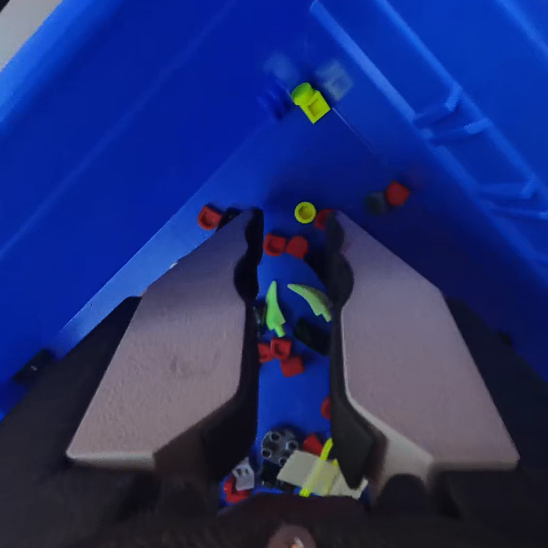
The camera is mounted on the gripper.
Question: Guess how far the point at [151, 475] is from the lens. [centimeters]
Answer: I'd estimate 6.5 cm.

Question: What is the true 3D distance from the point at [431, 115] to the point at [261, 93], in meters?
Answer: About 0.056 m.

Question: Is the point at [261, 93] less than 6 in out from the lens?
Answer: yes

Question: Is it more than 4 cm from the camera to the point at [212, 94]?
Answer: yes

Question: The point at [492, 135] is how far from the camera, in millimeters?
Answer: 78 mm, roughly.

